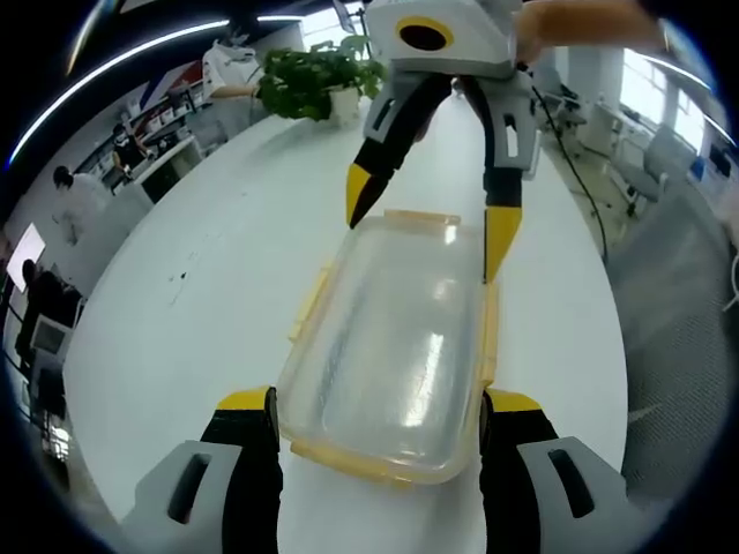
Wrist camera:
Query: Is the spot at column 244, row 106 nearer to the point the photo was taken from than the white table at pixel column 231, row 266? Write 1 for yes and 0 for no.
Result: 0
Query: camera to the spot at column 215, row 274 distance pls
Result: Approximately 0.292 m.
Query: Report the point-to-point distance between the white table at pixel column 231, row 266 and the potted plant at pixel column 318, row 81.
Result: Approximately 0.491 m.
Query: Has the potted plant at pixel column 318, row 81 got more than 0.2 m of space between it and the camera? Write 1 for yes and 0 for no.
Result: 1
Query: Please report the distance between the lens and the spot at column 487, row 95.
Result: Approximately 0.101 m.
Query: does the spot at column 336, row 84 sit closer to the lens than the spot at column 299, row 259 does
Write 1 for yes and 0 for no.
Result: 0
